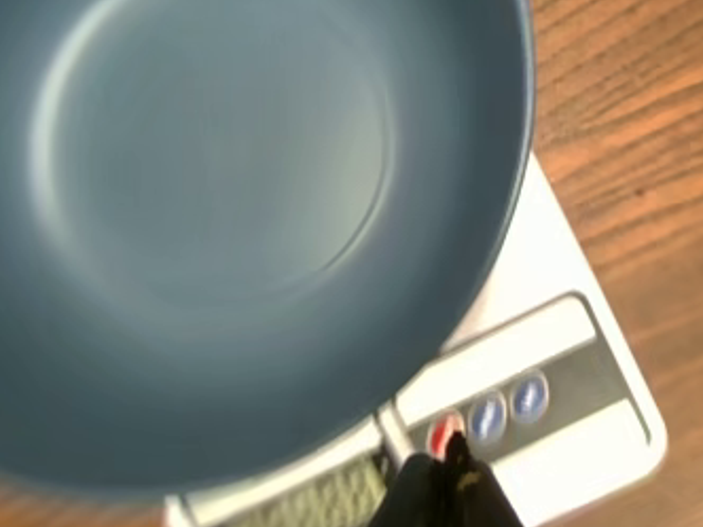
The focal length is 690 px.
The straight-line distance between the scale seen at x=549, y=288 and the bowl seen at x=138, y=140 is 13.0 centimetres.
The distance separating pixel x=430, y=445 and pixel x=466, y=356 is roughly 3.0 centimetres.
Measured from the camera, the bowl seen at x=138, y=140 is 21.3 centimetres away.
The distance separating pixel x=691, y=523 and pixel x=66, y=17 is roughly 24.6 centimetres.
The picture puts the scale seen at x=549, y=288 at a depth of 20.4 centimetres.
From where the picture was taken, pixel x=672, y=456 is about 21.5 centimetres away.
Measured from the camera, pixel x=430, y=445 is 21.2 centimetres away.
